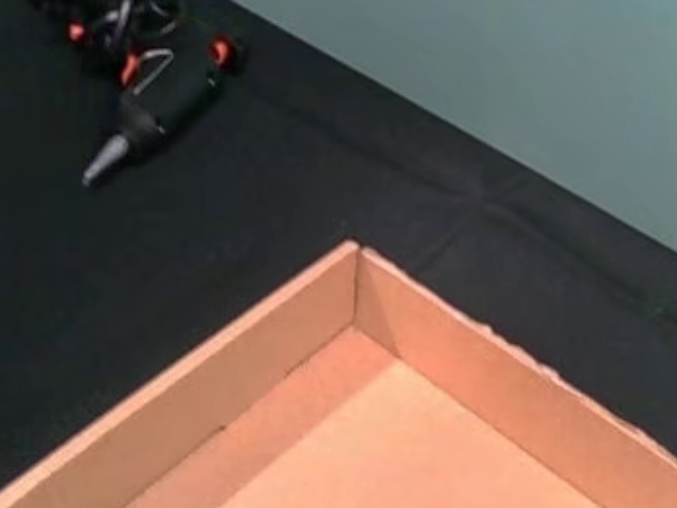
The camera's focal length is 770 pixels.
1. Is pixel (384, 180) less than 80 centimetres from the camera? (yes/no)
Yes.
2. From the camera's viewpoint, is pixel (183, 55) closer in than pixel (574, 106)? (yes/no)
Yes.
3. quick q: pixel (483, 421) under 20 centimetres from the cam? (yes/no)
No.
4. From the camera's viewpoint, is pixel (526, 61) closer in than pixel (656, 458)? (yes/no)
No.
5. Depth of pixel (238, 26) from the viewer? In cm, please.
43.0 centimetres.
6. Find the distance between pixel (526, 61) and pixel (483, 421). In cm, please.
47.9 centimetres.
